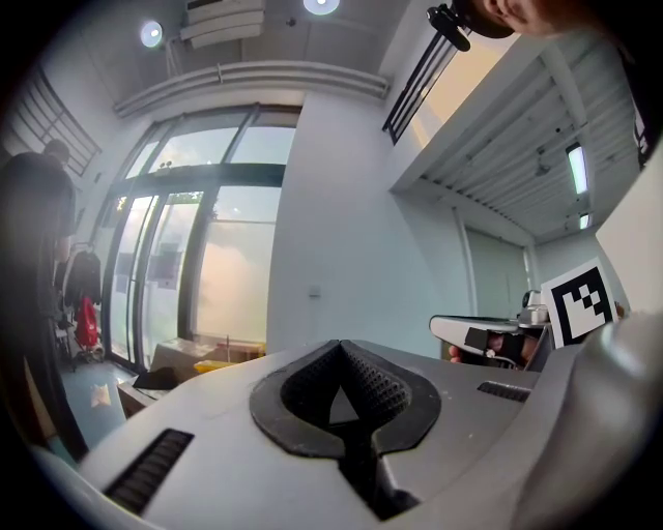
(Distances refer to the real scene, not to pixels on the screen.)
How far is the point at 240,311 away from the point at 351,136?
253.2cm

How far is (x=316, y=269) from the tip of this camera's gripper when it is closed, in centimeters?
120.4

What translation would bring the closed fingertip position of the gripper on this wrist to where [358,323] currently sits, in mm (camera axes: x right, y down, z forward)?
(195, 483, 1164)

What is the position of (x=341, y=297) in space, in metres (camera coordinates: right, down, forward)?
(0.052, 0.311, 1.293)

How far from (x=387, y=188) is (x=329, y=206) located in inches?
30.22

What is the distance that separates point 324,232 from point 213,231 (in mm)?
1298

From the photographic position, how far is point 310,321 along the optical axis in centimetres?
119.7

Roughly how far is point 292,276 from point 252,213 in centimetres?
100.4

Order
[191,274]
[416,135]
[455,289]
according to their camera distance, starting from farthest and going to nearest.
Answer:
[455,289] → [191,274] → [416,135]

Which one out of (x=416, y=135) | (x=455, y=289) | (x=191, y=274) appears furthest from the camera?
(x=455, y=289)

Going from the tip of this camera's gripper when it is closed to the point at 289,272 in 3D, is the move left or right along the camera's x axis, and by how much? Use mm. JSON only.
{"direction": "left", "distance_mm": 379}

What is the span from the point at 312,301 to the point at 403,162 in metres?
1.64

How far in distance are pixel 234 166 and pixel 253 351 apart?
2.21m

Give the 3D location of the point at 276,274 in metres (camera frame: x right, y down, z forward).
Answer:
(-0.476, 0.115, 1.219)

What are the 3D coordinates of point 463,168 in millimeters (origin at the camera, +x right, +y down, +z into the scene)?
(1582, -1142, 1446)

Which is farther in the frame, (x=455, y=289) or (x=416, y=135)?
(x=455, y=289)

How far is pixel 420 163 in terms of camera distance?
1260 millimetres

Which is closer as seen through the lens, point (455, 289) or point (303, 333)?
point (303, 333)

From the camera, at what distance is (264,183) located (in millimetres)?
1776

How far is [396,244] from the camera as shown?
152.8 centimetres

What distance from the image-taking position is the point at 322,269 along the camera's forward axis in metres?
1.31

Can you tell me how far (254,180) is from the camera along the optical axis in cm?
172.5

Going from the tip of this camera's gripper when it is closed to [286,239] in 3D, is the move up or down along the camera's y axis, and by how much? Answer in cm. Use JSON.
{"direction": "up", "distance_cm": 23.4}

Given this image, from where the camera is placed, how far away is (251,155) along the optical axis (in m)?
1.86

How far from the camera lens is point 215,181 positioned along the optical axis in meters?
1.61

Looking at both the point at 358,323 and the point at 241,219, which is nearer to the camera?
the point at 358,323

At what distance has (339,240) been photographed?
1.41 metres
